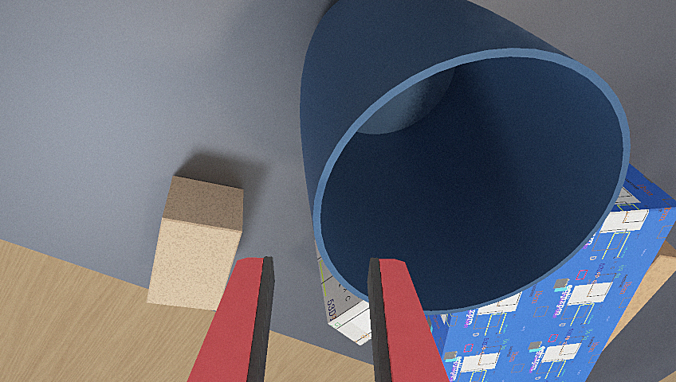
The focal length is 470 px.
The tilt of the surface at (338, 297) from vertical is 0 degrees.
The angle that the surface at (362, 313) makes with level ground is 0 degrees.
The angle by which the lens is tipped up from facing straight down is 36 degrees.
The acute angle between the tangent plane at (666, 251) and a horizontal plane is 90 degrees.
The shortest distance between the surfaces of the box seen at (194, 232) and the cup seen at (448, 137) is 2.4 in.
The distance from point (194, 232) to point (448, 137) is 5.5 in.
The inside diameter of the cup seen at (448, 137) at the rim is 3.7 in.
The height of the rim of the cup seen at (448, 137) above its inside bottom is 4.7 in.
